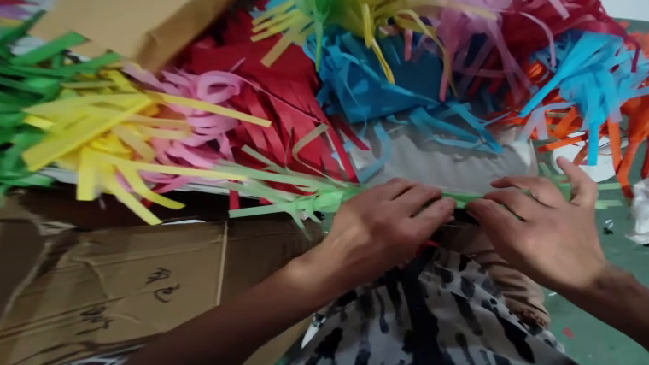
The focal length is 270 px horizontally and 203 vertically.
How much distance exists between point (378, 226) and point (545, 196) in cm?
14.2

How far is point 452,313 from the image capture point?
33.0cm

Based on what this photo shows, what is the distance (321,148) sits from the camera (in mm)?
312

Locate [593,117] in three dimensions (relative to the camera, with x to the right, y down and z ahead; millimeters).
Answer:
(268, -91, 206)

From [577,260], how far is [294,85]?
0.34 m

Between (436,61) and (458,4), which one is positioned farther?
(436,61)

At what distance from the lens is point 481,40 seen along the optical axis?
0.24 m

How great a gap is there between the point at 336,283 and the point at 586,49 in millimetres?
373

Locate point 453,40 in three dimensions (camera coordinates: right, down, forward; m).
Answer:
(0.123, -0.188, 0.243)

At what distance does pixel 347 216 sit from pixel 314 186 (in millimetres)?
83

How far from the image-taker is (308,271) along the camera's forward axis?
23.9 cm

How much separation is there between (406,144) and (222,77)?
198 millimetres

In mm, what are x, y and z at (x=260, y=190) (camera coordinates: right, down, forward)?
(-62, 11, 318)

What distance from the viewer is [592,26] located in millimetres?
187

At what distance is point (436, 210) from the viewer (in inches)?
8.25

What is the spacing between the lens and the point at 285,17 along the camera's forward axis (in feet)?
1.02

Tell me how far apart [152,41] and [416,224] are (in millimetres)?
322

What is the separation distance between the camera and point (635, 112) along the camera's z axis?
0.19 m

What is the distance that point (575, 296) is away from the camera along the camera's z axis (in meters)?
0.17
